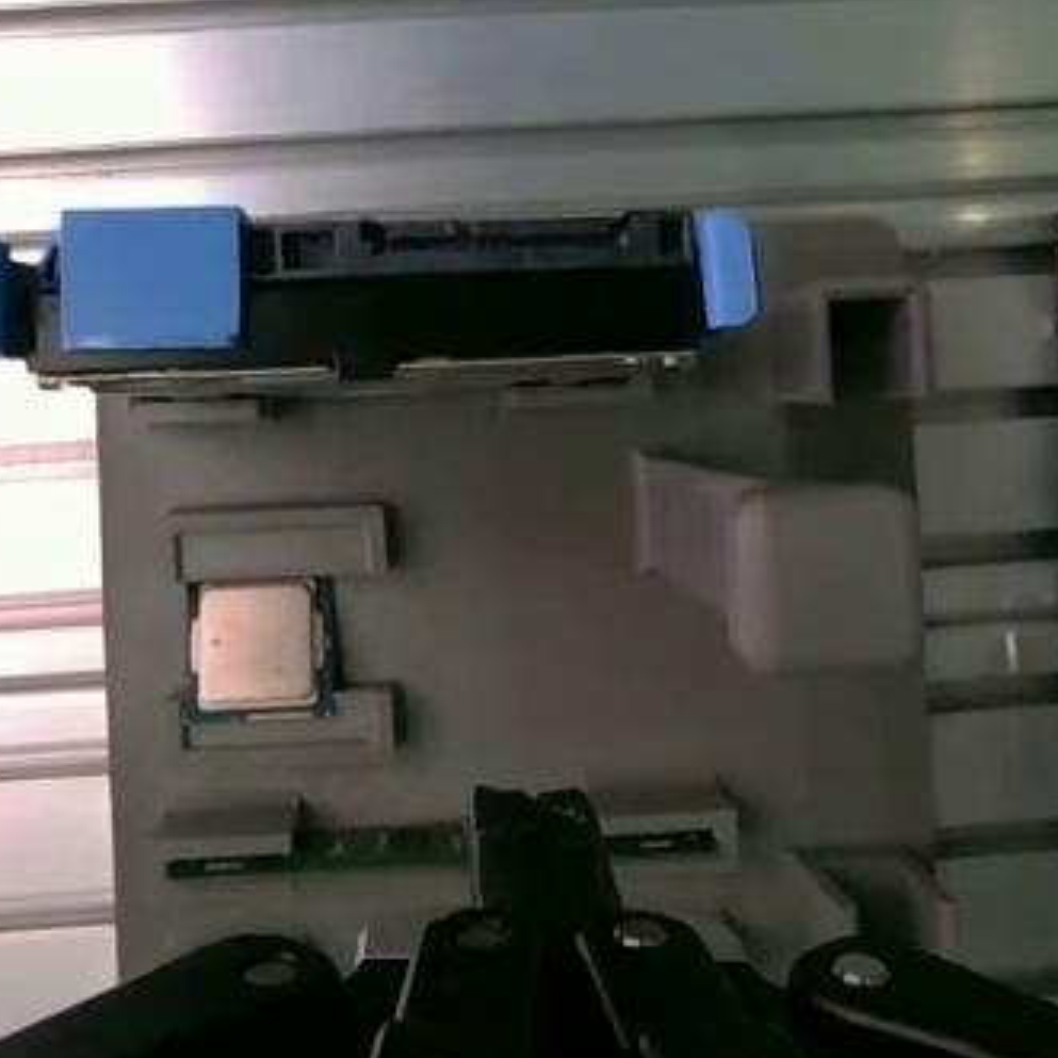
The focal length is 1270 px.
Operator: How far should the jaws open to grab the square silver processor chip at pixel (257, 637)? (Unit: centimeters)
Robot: 3.3cm
